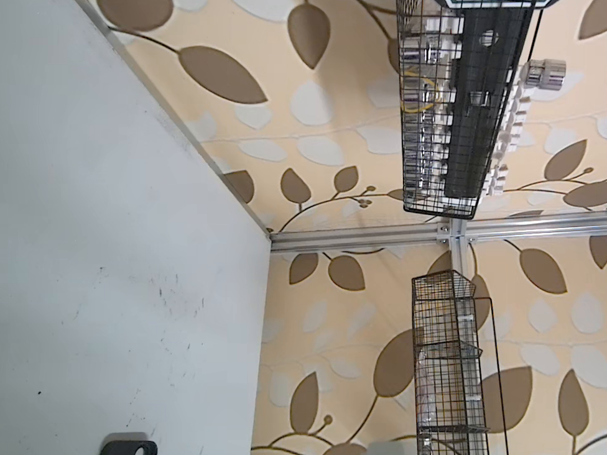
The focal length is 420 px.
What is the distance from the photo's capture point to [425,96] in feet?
1.162

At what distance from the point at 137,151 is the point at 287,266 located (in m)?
0.484

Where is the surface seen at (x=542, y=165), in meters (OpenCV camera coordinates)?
(0.421, -0.104, 0.672)

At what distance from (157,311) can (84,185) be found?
165 millimetres

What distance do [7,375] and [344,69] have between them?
17.96 inches

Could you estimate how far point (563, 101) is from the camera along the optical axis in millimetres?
548

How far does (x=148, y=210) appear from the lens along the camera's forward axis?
0.557 meters

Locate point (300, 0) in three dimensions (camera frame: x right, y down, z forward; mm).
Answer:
(2, -233, 487)

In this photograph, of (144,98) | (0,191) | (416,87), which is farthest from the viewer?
(144,98)

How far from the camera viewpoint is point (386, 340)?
83.3 centimetres

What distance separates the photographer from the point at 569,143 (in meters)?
0.620

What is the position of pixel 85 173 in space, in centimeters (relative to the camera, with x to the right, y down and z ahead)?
(-21.0, -4.8, 47.2)

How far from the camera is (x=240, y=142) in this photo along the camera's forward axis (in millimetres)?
709

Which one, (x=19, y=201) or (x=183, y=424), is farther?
(x=183, y=424)

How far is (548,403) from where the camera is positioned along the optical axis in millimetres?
680

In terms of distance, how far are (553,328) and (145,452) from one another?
27.93 inches

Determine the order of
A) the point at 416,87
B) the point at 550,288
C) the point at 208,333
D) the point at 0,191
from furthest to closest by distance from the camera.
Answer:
the point at 550,288 → the point at 208,333 → the point at 0,191 → the point at 416,87

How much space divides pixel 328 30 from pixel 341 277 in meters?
0.526

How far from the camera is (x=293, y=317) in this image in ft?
2.999

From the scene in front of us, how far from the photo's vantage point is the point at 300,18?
0.505m

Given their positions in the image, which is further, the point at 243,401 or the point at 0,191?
the point at 243,401

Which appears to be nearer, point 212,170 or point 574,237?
point 212,170

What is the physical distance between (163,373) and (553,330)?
68.4 cm
